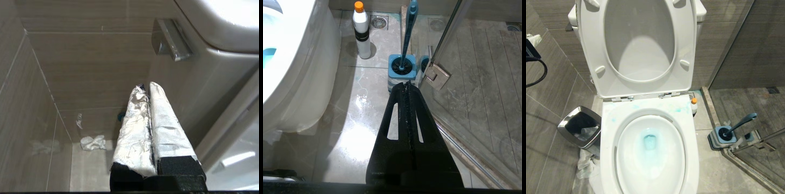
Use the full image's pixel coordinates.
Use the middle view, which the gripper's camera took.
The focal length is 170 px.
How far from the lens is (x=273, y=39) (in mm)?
554

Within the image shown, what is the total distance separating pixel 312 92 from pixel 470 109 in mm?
521

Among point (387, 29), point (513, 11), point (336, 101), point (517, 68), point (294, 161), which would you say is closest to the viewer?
point (513, 11)

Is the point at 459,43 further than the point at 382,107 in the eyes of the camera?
No

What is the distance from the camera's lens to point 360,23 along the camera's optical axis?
655 mm

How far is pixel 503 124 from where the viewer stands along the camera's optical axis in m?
0.46

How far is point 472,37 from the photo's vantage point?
33.6 cm

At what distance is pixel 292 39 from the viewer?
37.3cm

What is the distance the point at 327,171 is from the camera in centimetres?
63.1

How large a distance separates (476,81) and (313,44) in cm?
41.0

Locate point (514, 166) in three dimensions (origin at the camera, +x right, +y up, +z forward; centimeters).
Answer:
(37.8, -21.4, 53.7)

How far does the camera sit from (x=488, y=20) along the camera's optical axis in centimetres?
29.7

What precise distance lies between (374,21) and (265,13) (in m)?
0.55

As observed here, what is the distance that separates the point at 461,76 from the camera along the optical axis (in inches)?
16.91

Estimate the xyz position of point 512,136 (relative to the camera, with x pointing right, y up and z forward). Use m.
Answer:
(0.325, -0.109, 0.472)

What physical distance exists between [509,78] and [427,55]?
0.21m

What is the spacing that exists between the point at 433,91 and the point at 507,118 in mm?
213

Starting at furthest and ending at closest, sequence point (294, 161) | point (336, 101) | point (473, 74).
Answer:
1. point (336, 101)
2. point (294, 161)
3. point (473, 74)

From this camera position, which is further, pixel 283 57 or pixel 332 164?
pixel 332 164

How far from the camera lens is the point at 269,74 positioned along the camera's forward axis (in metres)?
0.34

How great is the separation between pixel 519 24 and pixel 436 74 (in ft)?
0.71

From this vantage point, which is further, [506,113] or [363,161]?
[363,161]

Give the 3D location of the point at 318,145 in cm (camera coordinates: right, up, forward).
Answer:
(-29.1, -19.3, 66.5)
